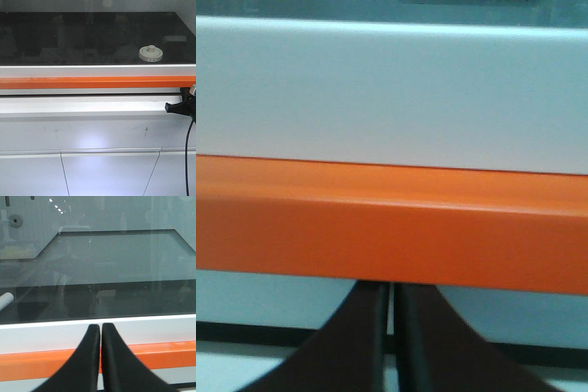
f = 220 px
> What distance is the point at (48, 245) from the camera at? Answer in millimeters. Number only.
923
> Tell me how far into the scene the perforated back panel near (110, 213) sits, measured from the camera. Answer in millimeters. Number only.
896
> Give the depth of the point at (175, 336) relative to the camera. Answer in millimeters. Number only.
287
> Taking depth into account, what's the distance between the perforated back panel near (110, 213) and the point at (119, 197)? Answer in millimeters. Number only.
72
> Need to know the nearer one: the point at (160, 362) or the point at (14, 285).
point at (160, 362)
